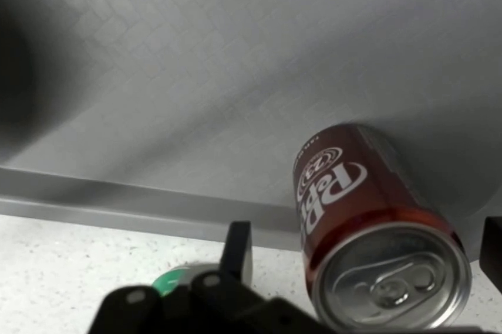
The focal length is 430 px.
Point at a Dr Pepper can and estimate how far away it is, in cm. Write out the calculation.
Pixel: (365, 205)
Opposite edges: (300, 236), (444, 218)
Apparent span = √((444 − 300)² + (236 − 218)²) = 145 px
True span ≈ 5.1 cm
Distance from the camera = focal length × true span / apparent span = 430 × 5.1 / 145 = 15.1 cm
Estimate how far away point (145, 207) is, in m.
0.233
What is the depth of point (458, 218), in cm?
25.5
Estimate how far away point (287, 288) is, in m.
0.276
